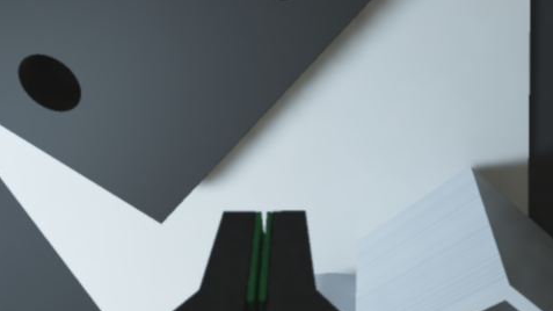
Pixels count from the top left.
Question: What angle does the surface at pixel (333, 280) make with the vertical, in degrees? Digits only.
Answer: 7

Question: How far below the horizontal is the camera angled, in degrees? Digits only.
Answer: 52

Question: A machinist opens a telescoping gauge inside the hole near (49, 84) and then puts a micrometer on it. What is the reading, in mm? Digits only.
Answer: 30

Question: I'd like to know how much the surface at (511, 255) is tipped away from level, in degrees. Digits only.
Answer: 90

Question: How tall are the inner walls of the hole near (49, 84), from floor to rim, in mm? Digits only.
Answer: 21

